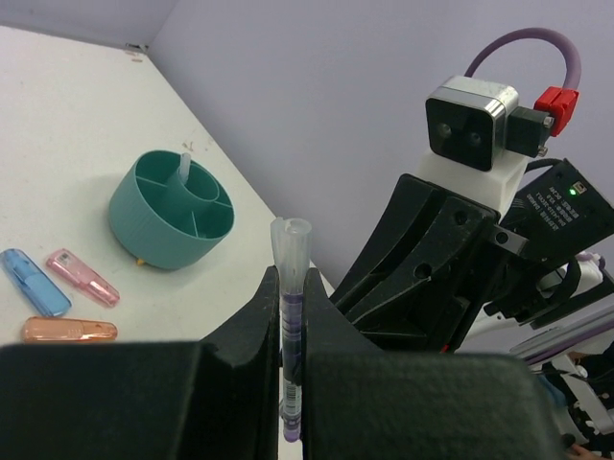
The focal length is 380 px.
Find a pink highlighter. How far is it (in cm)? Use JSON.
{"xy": [62, 261], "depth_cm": 40.4}
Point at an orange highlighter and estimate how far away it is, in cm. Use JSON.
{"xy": [39, 330], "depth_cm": 35.0}
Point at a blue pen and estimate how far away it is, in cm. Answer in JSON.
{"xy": [291, 234], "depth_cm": 12.7}
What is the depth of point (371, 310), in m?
0.181
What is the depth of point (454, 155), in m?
0.214
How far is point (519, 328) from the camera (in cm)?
74.0
